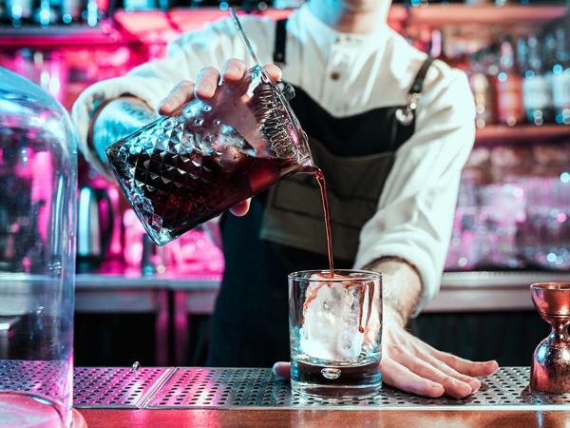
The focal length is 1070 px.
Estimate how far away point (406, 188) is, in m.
1.839
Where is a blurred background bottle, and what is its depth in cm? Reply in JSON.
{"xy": [534, 82], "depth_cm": 303.6}
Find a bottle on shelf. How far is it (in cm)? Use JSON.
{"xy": [508, 87], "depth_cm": 307.4}
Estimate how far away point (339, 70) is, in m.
2.010
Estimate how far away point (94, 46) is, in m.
3.349
